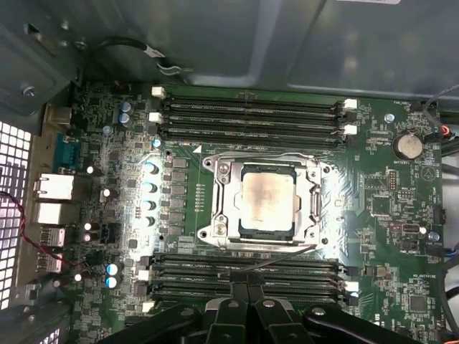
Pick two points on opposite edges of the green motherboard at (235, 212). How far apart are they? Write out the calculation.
Physical size ≈ 28.4 cm
Endpoints: (82, 213), (440, 212)
Size in pixels = √((440 − 82)² + (213 − 212)²) = 358 px
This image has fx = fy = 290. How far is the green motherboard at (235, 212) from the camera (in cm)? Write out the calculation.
Distance from the camera = focal length × physical size / size in pixels = 290 × 28.4 / 358 = 23.0 cm
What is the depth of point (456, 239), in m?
0.239
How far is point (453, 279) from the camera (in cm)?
23.2
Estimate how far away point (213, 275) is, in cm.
21.5
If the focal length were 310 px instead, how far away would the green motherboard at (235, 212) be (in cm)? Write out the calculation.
Distance from the camera = focal length × physical size / size in pixels = 310 × 28.4 / 358 = 24.6 cm
